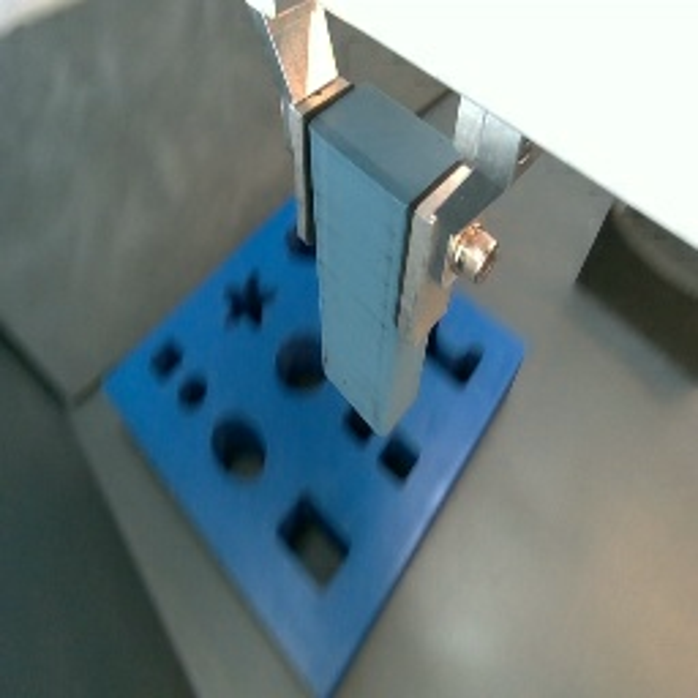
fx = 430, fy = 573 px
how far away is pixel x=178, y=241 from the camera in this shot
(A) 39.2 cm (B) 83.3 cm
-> A
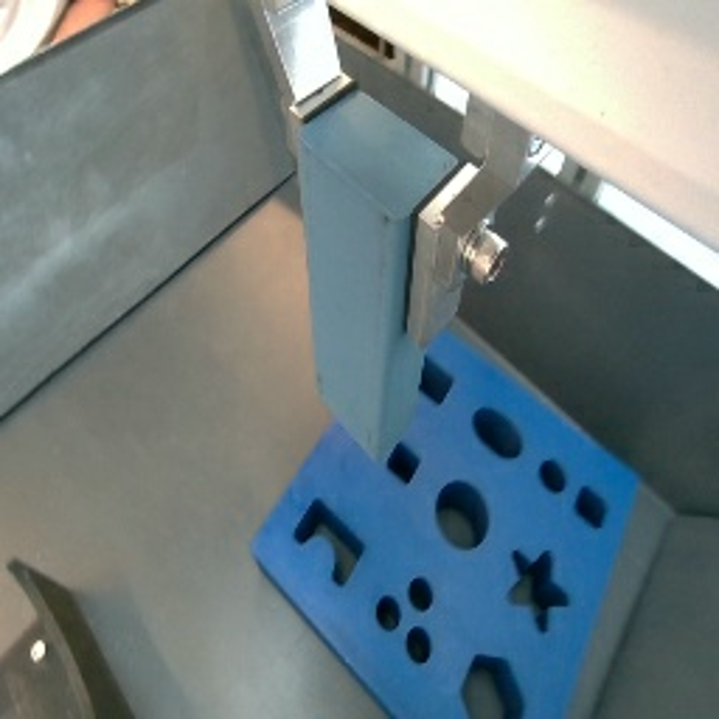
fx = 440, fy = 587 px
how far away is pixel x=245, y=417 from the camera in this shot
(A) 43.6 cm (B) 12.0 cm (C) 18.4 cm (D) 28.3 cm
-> A
